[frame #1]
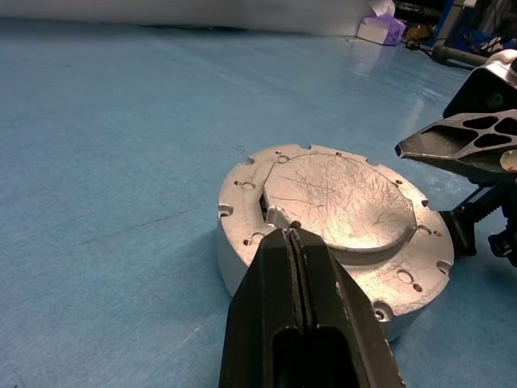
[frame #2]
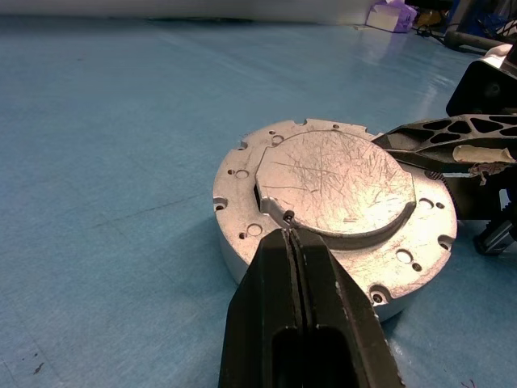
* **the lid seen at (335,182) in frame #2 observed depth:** 0.12 m
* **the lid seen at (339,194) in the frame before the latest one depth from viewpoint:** 0.13 m
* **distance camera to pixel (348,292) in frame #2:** 0.07 m
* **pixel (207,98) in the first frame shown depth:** 0.31 m
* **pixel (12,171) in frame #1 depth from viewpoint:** 0.17 m
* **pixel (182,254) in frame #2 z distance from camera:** 0.14 m
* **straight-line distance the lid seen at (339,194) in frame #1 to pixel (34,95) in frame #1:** 0.25 m
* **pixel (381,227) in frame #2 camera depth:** 0.11 m
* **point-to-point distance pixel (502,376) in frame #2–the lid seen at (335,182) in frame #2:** 0.10 m
